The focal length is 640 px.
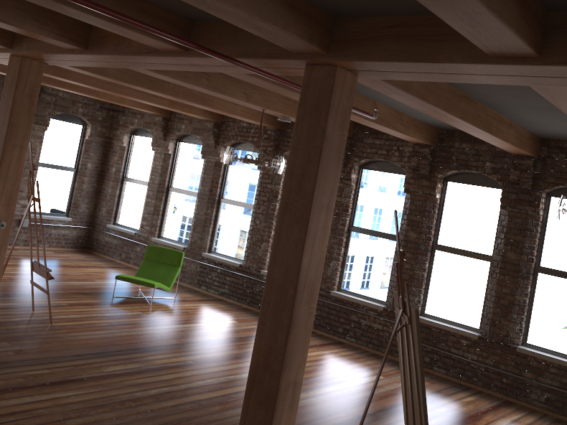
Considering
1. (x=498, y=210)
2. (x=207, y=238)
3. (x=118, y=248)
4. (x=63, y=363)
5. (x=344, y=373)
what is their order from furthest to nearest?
(x=118, y=248), (x=207, y=238), (x=498, y=210), (x=344, y=373), (x=63, y=363)

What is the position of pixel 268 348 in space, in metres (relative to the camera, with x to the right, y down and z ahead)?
(-0.10, 0.97, 4.65)

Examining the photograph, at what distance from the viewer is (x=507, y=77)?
3886 mm

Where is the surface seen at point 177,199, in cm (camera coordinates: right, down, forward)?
(-210, -27, 1269)

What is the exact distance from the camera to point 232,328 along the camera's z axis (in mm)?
9426

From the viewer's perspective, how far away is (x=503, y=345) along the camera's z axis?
8.35 m

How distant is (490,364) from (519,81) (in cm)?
544

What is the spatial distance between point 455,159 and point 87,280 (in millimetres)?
6390

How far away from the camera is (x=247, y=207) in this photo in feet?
37.8

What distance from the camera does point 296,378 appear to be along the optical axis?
4724mm

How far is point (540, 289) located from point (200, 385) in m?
4.53

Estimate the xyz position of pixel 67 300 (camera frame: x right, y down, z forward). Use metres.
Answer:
(-3.09, 1.25, 9.30)

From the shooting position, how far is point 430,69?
4058 millimetres

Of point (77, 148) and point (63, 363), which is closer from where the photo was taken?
point (63, 363)

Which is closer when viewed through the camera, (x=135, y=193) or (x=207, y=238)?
(x=207, y=238)

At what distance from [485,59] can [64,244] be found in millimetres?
11655

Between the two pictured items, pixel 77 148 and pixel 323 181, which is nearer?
pixel 323 181

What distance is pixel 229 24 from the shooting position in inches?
197

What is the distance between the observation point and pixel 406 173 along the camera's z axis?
30.7ft

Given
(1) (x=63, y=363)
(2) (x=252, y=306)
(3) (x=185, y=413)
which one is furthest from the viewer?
(2) (x=252, y=306)

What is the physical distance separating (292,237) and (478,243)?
5.01 meters

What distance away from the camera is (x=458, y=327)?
888 centimetres

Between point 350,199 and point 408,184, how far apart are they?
3.64 ft
